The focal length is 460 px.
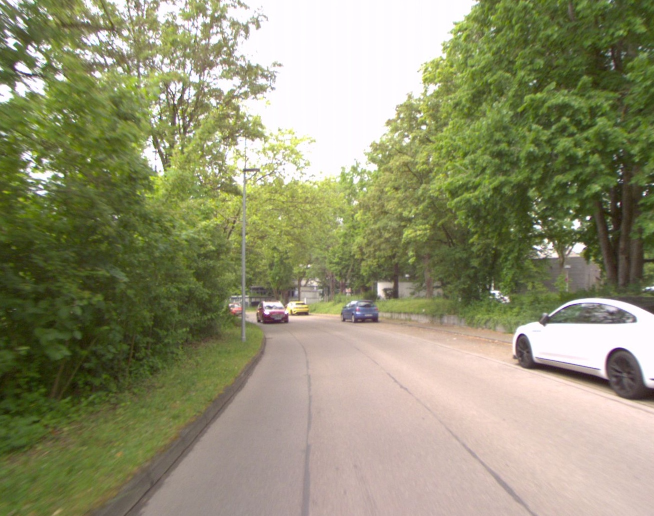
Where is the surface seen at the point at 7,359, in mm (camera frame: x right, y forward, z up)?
(-3332, 4761, -1079)

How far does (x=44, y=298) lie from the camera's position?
557 centimetres

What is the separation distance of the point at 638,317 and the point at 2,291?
822cm

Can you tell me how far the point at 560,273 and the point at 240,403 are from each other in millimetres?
58926

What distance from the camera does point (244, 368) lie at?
10.5 m

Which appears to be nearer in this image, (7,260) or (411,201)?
(7,260)

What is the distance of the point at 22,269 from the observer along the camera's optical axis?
585 cm

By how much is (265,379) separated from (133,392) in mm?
3094

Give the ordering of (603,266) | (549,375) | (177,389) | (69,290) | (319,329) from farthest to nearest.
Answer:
(319,329)
(603,266)
(549,375)
(177,389)
(69,290)

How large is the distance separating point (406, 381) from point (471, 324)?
12.1 meters

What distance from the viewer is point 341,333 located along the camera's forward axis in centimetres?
2134

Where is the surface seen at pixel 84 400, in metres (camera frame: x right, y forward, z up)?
(-3.35, 6.20, -1.99)

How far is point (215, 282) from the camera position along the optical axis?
58.0 feet

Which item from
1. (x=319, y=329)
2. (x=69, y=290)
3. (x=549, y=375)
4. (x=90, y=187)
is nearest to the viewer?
(x=90, y=187)

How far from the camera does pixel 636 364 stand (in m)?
5.75

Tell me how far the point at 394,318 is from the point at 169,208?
918 inches

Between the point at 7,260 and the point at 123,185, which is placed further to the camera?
the point at 7,260

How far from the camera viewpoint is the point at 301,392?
8311 mm

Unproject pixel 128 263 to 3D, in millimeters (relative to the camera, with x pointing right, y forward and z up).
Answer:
(-3195, 7469, -128)

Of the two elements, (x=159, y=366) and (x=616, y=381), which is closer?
(x=616, y=381)

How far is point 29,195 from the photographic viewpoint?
510 centimetres

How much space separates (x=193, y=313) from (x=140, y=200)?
367 inches

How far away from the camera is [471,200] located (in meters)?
11.5
